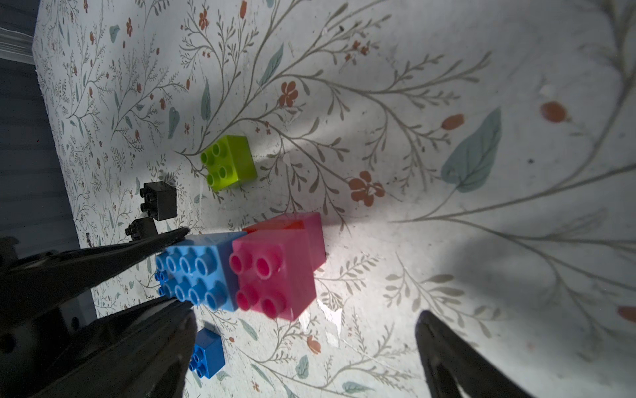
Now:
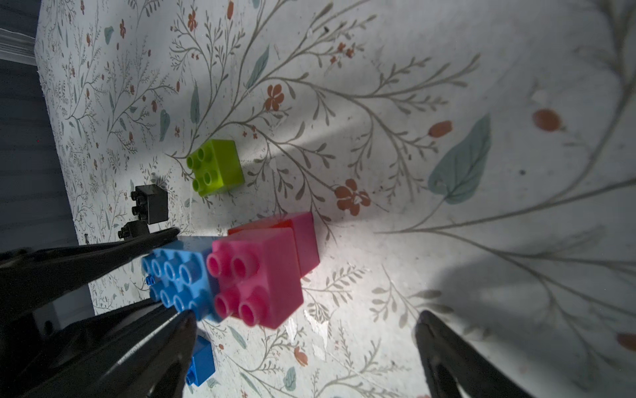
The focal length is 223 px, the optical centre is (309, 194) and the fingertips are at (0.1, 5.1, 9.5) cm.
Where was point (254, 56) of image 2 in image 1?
[267, 54]
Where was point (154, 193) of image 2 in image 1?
[163, 190]
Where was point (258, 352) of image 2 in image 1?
[270, 343]
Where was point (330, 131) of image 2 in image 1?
[344, 126]
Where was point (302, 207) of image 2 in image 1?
[316, 199]
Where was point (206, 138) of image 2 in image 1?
[217, 135]
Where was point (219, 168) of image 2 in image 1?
[233, 163]
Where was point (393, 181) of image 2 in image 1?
[407, 172]
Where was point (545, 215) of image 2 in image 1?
[551, 200]
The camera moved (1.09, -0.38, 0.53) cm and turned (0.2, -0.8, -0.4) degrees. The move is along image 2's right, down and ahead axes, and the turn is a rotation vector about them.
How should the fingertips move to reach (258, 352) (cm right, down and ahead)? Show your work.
Match in image 1: (270, 343)
Lens distortion: small
With the camera's turn undone = (270, 343) rotated by (-0.2, 0.8, 0.4) degrees = (272, 344)
Parallax in x = 272 - 258 = 14 px
Pixels from centre = 272 - 309 = -37 px
Depth = (focal length · move right - pixels from centre · move ahead) / parallax = (223 · 1.09 - (-37) · 0.53) / 14 = (243.07 - (-19.61)) / 14 = 262.68 / 14 = 18.8 cm
Right of the camera ≈ -4.2 cm
Down from the camera ≈ 12.4 cm
From the fingertips = (right, down, depth) - fingertips = (-4.2, 12.4, 18.8) - (0.1, 5.1, 9.5) = (-4.3, 7.3, 9.3) cm
Between the fingers? no
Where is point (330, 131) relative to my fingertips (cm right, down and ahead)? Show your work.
Match in image 1: (344, 126)
Lens distortion: small
With the camera's turn undone = (344, 126) rotated by (-0.2, 0.8, 0.4) degrees = (348, 127)
Parallax in x = 348 - 330 = 18 px
Pixels from centre = 348 - 309 = 39 px
Depth = (focal length · move right - pixels from centre · move ahead) / parallax = (223 · 1.09 - 39 · 0.53) / 18 = (243.07 - 20.67) / 18 = 222.4 / 18 = 12.4 cm
Right of the camera ≈ 1.2 cm
Down from the camera ≈ -3.3 cm
From the fingertips = (right, down, depth) - fingertips = (1.2, -3.3, 12.4) - (0.1, 5.1, 9.5) = (1.1, -8.4, 2.9) cm
Between the fingers? no
